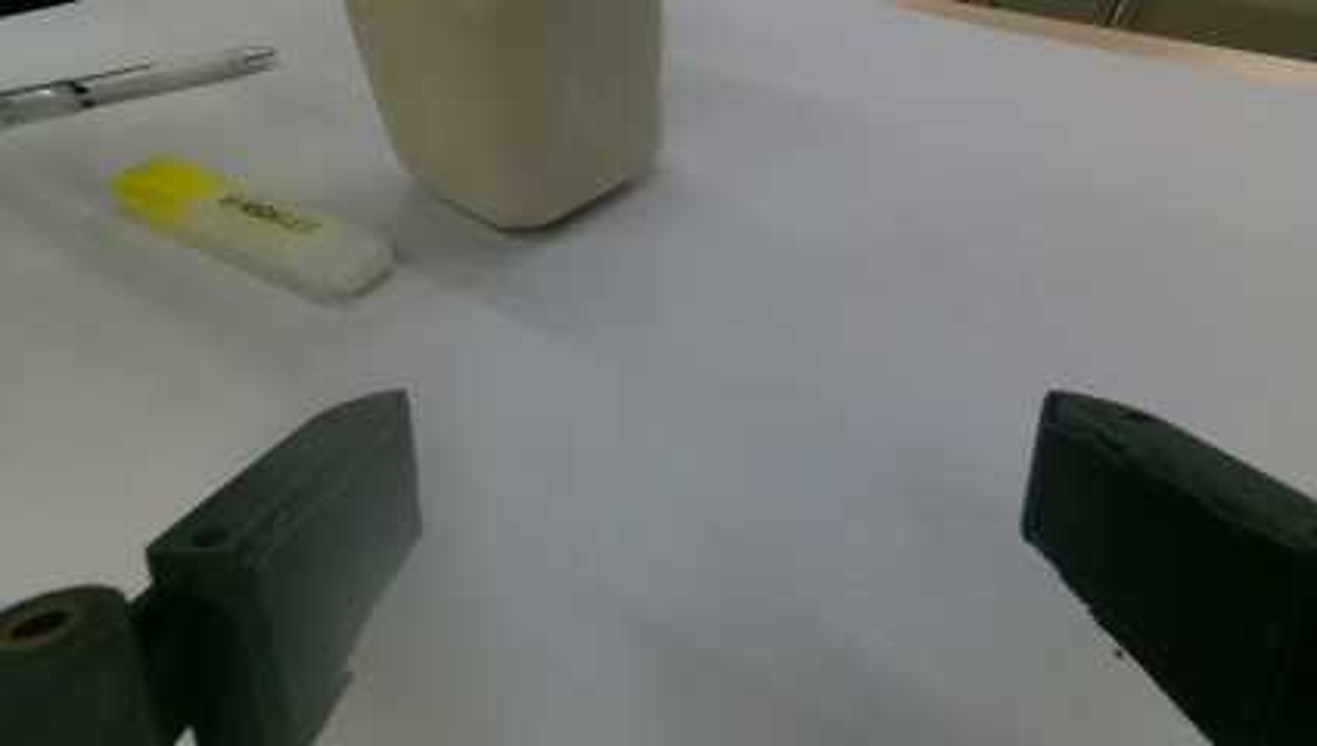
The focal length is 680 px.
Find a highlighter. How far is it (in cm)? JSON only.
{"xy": [293, 244], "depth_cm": 20.7}
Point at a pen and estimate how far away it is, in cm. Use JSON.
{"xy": [66, 97], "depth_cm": 31.8}
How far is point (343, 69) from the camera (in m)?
0.338
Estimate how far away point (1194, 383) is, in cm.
17.2
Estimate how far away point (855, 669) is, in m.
0.126
